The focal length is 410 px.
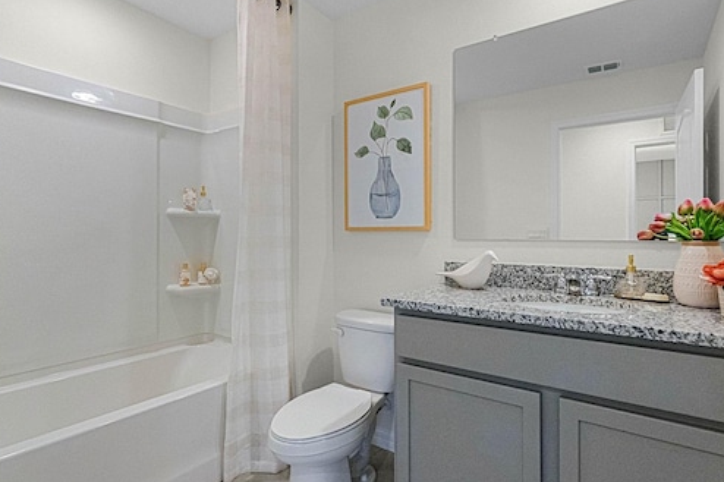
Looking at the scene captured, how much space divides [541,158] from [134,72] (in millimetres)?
2351

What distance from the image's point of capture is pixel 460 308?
1.34 metres

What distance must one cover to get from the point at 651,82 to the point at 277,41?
169 cm

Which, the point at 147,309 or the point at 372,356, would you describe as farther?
the point at 147,309

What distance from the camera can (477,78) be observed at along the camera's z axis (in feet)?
6.29

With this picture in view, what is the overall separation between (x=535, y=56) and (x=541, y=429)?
58.7 inches

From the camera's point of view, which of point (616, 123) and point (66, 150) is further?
point (66, 150)

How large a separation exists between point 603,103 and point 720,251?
27.4 inches

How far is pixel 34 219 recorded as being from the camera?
2.10 metres

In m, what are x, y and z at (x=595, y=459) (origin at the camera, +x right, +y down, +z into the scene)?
(0.64, 0.60, 1.11)

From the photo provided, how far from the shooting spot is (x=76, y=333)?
2.25 meters

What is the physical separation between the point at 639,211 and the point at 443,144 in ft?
2.95

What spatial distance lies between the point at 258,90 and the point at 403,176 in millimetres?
836

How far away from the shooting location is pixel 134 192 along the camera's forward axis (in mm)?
2496

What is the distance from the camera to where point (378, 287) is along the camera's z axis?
227cm

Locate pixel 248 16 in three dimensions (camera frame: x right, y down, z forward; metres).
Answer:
(-0.55, -1.09, 2.02)

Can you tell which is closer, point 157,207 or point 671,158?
point 671,158

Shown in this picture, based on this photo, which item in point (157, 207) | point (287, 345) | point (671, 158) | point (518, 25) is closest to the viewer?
point (671, 158)

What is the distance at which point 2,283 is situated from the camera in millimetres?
2001

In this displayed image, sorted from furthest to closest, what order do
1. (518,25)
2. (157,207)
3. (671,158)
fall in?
1. (157,207)
2. (518,25)
3. (671,158)

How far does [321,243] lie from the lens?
2.39m

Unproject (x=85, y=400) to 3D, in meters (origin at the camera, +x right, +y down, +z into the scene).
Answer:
(-1.41, 0.81, 2.17)

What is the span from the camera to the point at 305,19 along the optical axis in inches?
89.9
